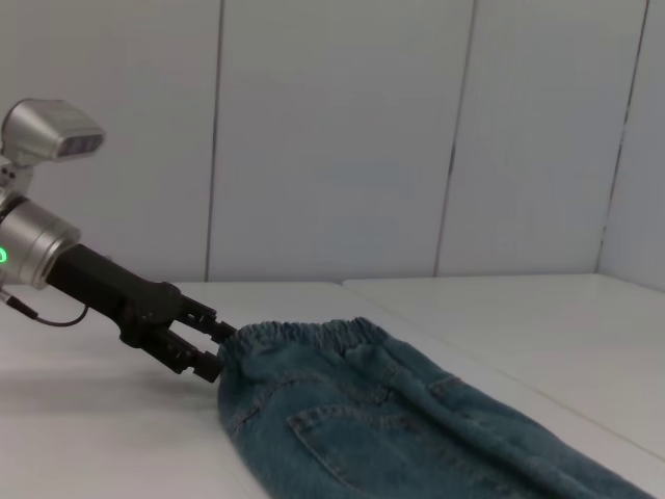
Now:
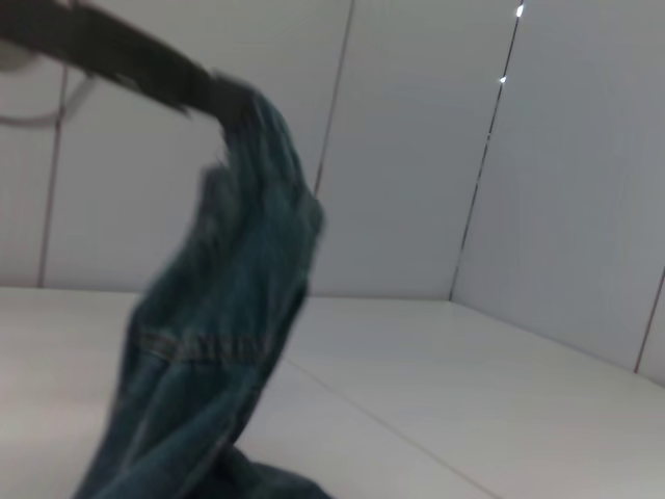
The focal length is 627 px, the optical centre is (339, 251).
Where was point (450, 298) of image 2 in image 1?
[596, 270]
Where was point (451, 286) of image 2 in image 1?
[597, 256]
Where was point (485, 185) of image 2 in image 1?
[629, 149]
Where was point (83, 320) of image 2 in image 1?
[253, 308]
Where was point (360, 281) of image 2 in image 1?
[500, 258]
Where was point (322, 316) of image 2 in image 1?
[466, 294]
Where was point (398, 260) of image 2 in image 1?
[538, 234]
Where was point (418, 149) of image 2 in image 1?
[553, 119]
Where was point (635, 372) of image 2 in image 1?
out of view
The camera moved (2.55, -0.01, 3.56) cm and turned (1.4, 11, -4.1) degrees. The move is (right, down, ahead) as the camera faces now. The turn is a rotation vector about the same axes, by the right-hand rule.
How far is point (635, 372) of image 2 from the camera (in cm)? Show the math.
In image 1: out of view, so can't triangulate
Depth by eye ~ 94.7 cm
